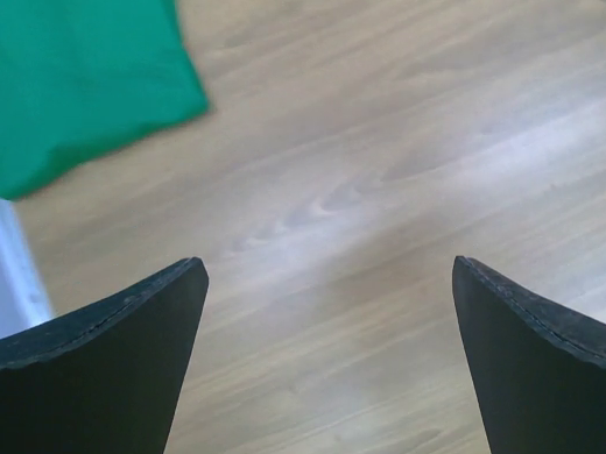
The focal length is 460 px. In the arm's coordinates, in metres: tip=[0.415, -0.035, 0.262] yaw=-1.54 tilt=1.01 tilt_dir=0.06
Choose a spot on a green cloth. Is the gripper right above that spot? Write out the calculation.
Green cloth: pixel (82, 69)
Going straight down, the gripper lands at: (354, 269)
Offset right in the picture ≈ -0.239 m
Offset up in the picture ≈ 0.177 m
Picture right, in the arm's axes = (cos(yaw), sin(yaw)) = (cos(-1.54), sin(-1.54)) = (0.031, -1.000)
Picture up, in the arm's axes = (-sin(yaw), cos(yaw)) = (1.000, 0.031)
Move = offset right × picture right + offset up × picture up = -0.239 × (0.031, -1.000) + 0.177 × (1.000, 0.031) = (0.170, 0.244) m
Goal = tip + move = (0.415, -0.035) + (0.170, 0.244) = (0.585, 0.209) m
Length of the move = √(0.170² + 0.244²) = 0.297 m
Lined up (within 0.02 m)? 0.297 ≥ 0.02, so no
